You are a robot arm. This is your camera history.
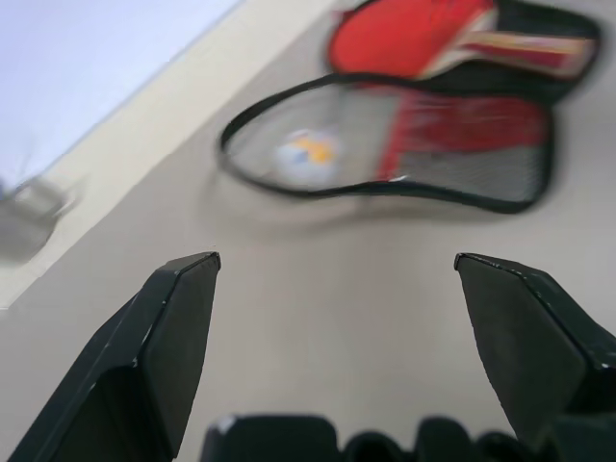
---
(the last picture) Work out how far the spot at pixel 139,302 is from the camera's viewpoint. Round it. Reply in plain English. That's 7 centimeters.
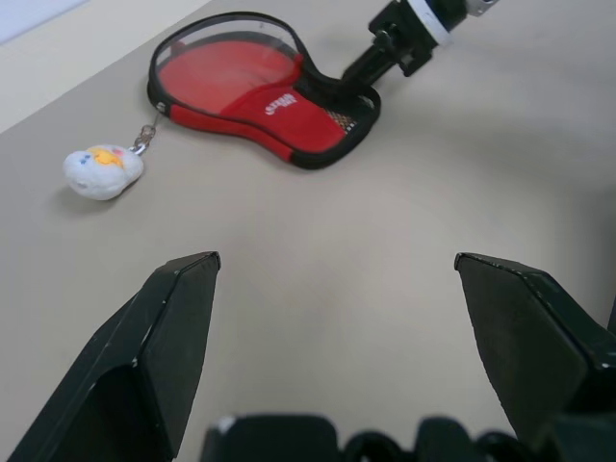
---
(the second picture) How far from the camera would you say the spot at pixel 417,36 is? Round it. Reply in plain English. It's about 32 centimeters away.
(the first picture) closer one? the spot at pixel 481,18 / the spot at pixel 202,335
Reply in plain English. The spot at pixel 202,335 is closer.
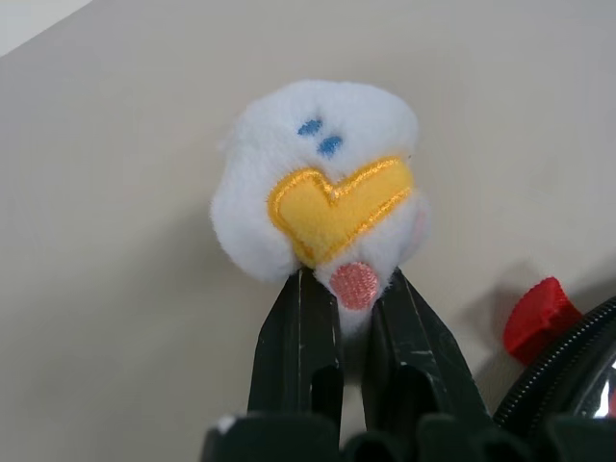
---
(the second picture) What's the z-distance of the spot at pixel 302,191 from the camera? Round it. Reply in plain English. That's 33 centimeters.
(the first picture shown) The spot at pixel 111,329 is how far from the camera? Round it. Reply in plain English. 6 centimeters, roughly.
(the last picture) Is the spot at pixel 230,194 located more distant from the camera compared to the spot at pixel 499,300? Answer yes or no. No.
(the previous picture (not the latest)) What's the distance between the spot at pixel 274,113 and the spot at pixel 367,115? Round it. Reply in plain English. Approximately 9 centimeters.
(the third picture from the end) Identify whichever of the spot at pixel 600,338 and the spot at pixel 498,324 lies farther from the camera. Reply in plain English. It would be the spot at pixel 498,324.
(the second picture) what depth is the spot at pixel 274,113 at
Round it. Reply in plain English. That's 37 centimeters.
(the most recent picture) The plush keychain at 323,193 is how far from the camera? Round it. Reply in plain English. Looks like 7 centimeters.
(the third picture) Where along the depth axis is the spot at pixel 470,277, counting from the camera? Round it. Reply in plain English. Roughly 14 centimeters from the viewpoint.
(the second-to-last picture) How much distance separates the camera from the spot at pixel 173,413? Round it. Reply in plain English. Somewhere near 7 centimeters.
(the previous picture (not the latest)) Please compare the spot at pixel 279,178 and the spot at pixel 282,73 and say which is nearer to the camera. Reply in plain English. The spot at pixel 279,178 is nearer the lens.
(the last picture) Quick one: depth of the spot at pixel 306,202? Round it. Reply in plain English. I'd say 7 centimeters.
